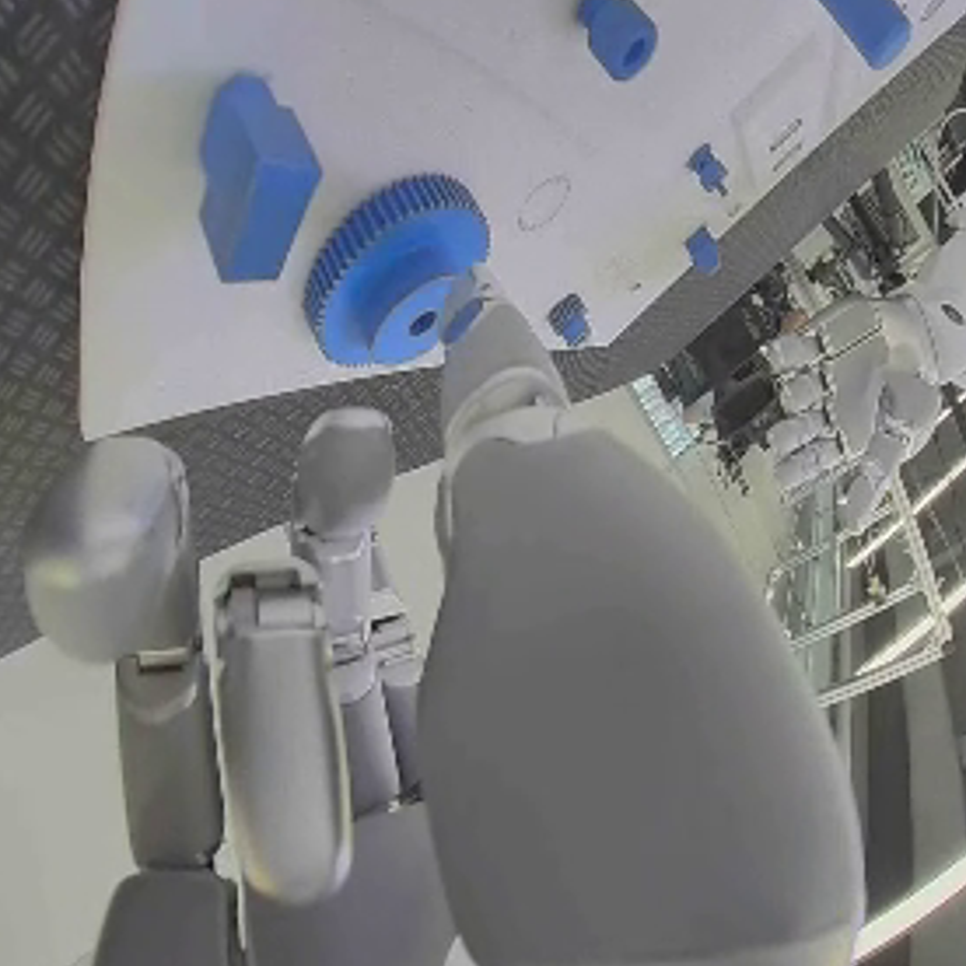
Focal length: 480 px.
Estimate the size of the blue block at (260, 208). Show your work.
True size: about 3.1 cm
Opposite edges: (260, 78), (260, 281)
Size in pixels = 281 - 78 = 203 px
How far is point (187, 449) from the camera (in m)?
0.155
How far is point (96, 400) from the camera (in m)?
0.105
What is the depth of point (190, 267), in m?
0.094
